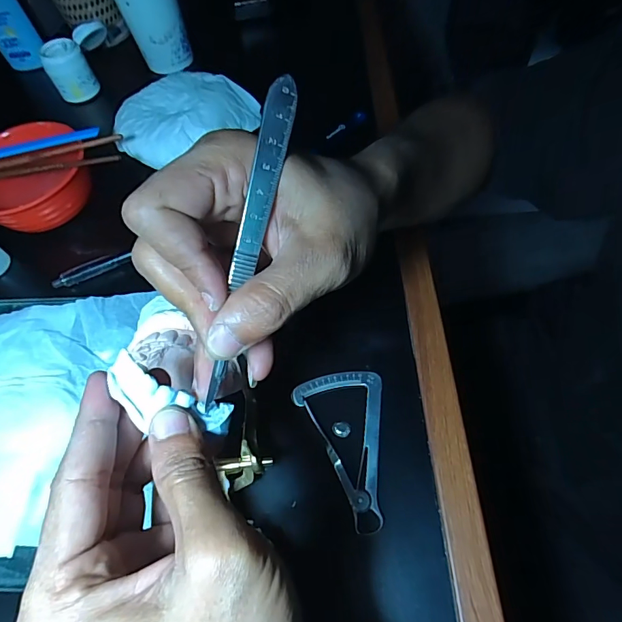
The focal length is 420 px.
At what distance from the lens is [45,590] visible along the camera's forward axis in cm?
13.6

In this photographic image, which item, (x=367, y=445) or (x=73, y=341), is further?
(x=73, y=341)

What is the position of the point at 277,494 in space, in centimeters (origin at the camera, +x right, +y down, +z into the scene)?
(-2.0, 11.5, 26.5)

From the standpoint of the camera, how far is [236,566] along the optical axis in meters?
0.133

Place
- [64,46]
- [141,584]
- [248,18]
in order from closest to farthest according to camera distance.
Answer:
1. [141,584]
2. [64,46]
3. [248,18]

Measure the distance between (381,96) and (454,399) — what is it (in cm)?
96.5

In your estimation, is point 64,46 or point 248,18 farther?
point 248,18

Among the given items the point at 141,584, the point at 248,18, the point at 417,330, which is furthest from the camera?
the point at 248,18

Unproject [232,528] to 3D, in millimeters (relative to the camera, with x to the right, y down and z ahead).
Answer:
(-26, 72, 140)

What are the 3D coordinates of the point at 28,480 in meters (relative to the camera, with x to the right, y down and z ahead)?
(-0.174, 0.105, 0.265)

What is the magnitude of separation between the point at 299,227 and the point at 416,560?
0.678 feet

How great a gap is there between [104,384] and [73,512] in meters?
0.050

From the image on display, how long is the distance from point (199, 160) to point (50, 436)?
222 millimetres

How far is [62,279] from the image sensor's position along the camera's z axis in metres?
0.361

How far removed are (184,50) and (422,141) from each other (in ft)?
1.225

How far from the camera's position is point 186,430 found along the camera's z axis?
171 mm

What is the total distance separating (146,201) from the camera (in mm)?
151

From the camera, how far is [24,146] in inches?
14.97

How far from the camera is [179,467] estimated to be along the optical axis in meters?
0.158

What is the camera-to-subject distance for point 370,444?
0.898 feet

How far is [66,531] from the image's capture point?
0.146m

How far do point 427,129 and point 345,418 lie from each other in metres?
0.204

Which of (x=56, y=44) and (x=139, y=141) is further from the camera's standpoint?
(x=56, y=44)
